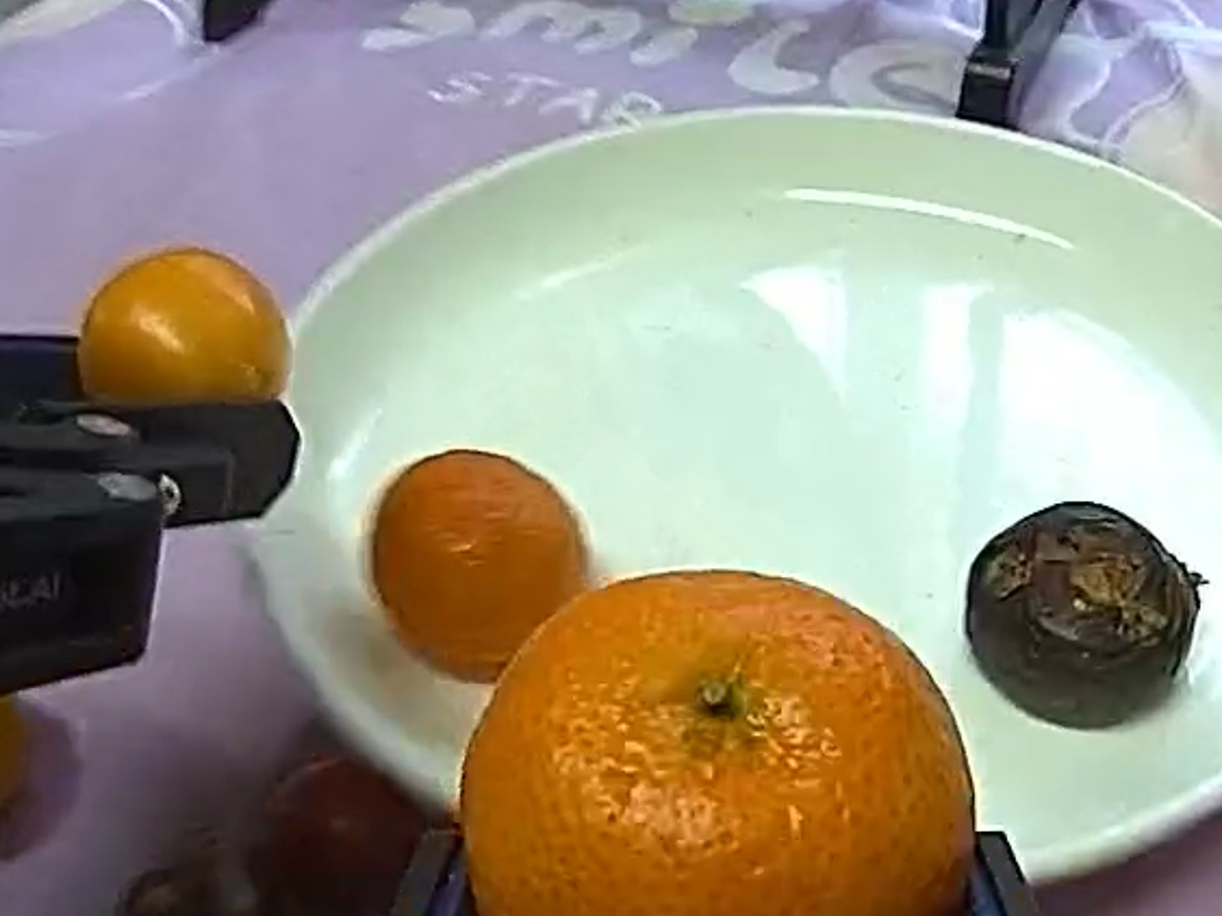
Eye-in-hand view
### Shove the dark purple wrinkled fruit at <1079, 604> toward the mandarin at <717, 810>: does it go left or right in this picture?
Left.

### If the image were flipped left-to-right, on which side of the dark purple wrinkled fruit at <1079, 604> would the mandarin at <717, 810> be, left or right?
Right.

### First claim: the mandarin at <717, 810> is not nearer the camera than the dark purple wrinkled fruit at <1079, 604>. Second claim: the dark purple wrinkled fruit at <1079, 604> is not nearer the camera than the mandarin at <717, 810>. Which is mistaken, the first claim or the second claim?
The first claim.

